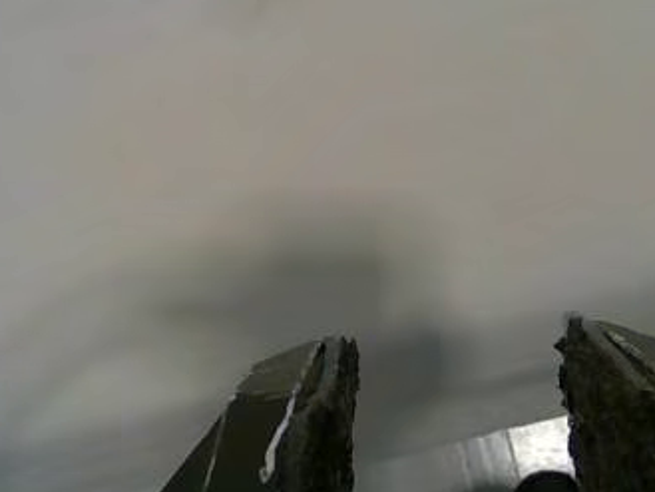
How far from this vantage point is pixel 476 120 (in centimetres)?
20.9

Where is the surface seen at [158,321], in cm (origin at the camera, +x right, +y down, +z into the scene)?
(-4.4, 2.0, 21.5)

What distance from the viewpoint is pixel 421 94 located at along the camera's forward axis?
21.2cm

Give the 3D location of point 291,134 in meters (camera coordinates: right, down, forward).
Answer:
(-0.009, -0.029, 0.216)

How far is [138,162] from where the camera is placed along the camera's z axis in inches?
8.70

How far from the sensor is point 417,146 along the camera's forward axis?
21.1 centimetres

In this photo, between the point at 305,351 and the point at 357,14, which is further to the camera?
the point at 357,14

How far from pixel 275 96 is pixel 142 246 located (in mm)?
53

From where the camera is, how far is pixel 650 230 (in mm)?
200

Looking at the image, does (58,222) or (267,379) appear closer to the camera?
(267,379)

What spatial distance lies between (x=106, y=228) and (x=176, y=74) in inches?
1.78

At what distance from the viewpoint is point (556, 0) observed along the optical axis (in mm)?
209

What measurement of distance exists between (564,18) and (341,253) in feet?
0.276

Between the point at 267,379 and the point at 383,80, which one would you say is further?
the point at 383,80

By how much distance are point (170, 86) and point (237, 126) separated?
0.022 meters

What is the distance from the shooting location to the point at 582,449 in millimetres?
99

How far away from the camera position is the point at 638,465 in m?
0.077

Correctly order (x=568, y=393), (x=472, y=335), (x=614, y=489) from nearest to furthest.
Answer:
(x=614, y=489), (x=568, y=393), (x=472, y=335)

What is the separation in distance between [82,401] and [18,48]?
3.88 inches

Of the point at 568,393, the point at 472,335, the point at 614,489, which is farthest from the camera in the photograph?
the point at 472,335

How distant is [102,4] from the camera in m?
0.229

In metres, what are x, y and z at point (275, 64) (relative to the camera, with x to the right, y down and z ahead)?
(-0.014, -0.048, 0.219)
